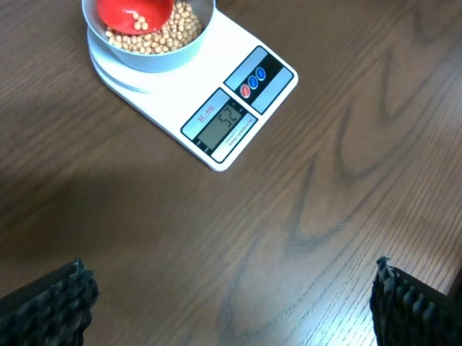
Prompt: How much approach distance remains between the fingertips and the bowl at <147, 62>? [centimeters]
Response: 22.9 cm

Prompt: Is the gripper currently to the right of the bowl, so that it must move left?
Response: Yes

Prompt: How far left or right of the fingertips is the display at <224, 121>? [centimeters]
Response: Left: 1.2 cm

Prompt: Find the left/right offset of the white scale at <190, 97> relative to the tips of the gripper. [centimeters]
Response: Left: 4.9 cm

